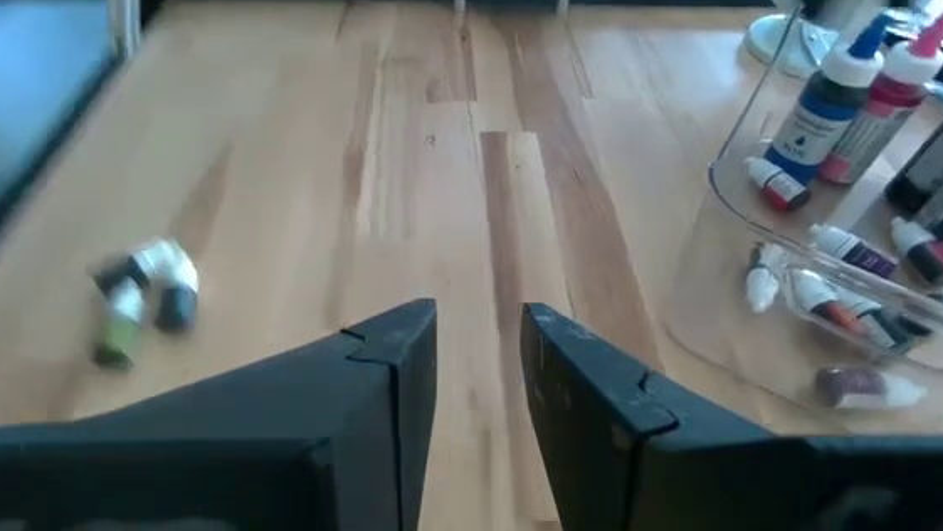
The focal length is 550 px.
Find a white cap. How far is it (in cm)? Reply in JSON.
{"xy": [848, 69], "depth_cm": 32.3}
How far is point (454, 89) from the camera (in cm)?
46.7
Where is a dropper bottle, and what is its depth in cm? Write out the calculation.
Location: (915, 61)
Edge pixels: (871, 87), (912, 111)
Apparent span = √((912 - 871)² + (111 - 87)²) = 48 px
True span ≈ 3.0 cm
Depth = focal length × true span / apparent span = 550 × 3.0 / 48 = 34.4 cm
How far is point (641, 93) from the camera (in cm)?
46.9
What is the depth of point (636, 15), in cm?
56.1
